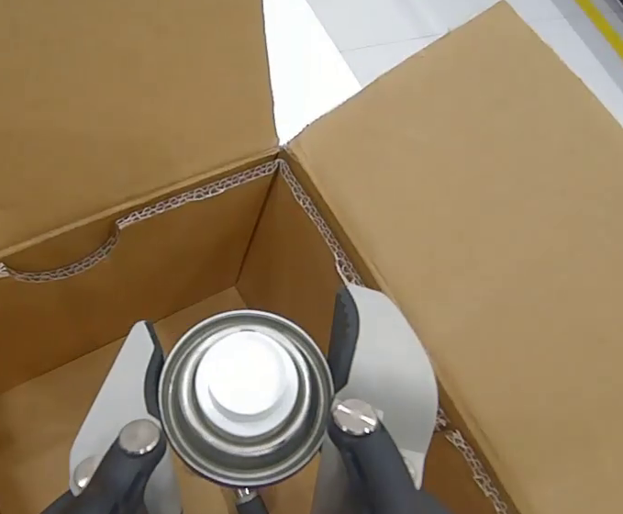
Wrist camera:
[request] The spot at (588, 26): how much farther than the spot at (195, 117)? Round it. Answer in a sentence.
[reply] I'd say 70 inches.
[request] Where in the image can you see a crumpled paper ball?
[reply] No crumpled paper ball in view, so I can't say.
[request] Point to an upright metal spray can, then give the depth in inches.
[reply] (242, 404), 4 inches
